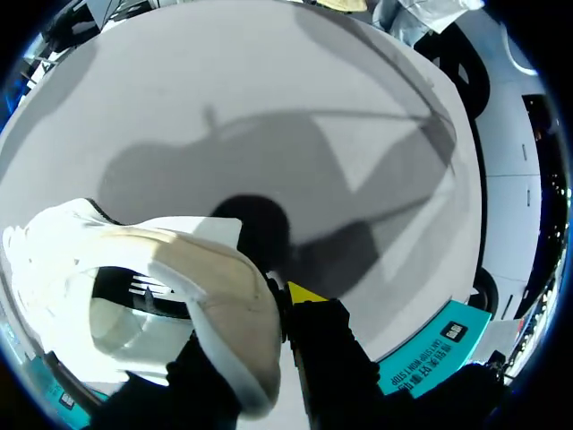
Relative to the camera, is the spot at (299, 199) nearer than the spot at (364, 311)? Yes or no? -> Yes.
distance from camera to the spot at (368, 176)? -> Approximately 7.3 in.
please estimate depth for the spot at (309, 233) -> Approximately 6.7 in.
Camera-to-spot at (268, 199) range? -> Approximately 6.2 in.
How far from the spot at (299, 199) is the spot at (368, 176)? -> Approximately 3.4 in.
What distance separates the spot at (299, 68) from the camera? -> Approximately 6.3 in.
